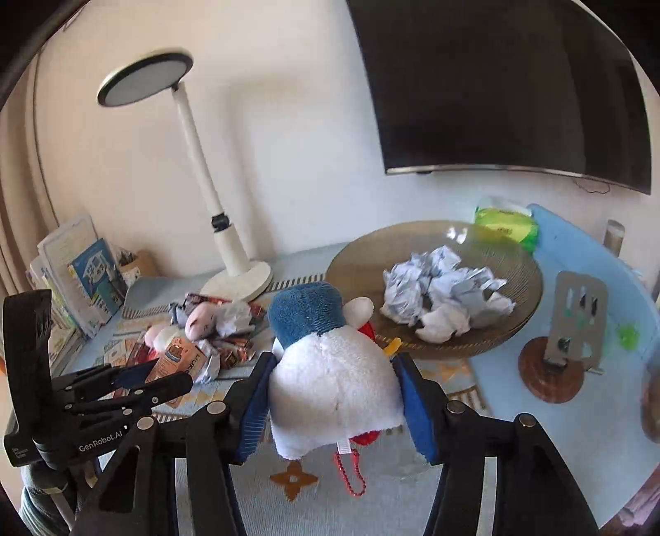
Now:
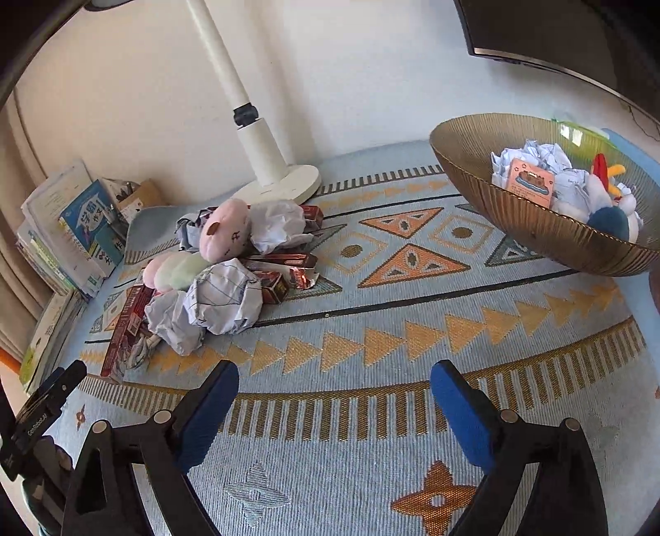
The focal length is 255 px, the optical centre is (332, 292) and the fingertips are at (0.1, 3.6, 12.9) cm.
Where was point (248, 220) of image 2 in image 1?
[214, 317]
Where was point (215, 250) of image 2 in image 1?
[194, 334]
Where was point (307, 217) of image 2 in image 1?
[253, 313]
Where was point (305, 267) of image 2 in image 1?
[246, 348]
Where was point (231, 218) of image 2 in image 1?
[203, 317]
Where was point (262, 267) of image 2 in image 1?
[222, 345]
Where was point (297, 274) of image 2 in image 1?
[241, 352]
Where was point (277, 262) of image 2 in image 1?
[231, 343]
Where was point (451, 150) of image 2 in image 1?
[347, 272]
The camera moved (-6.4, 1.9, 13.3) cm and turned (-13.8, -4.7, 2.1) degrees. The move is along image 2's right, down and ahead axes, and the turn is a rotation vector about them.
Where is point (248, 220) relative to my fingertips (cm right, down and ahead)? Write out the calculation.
Same point in image 1: (214, 317)
Lens distortion: too large to triangulate
Estimated depth ≈ 19.2 cm
Right of the camera ≈ -6.8 cm
Down from the camera ≈ -5.8 cm
From the fingertips = (right, down, depth) - fingertips = (-6.8, -5.8, 19.2) - (0.1, 3.6, 12.9) = (-6.9, -9.4, 6.3) cm
Would the fingertips close on that exact spot? no
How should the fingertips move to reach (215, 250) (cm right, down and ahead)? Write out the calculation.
Same point in image 1: (194, 334)
Lens distortion: too large to triangulate
Estimated depth ≈ 17.6 cm
Right of the camera ≈ -8.8 cm
Down from the camera ≈ -3.1 cm
From the fingertips = (right, down, depth) - fingertips = (-8.8, -3.1, 17.6) - (0.1, 3.6, 12.9) = (-8.9, -6.7, 4.7) cm
Would the fingertips close on that exact spot? no
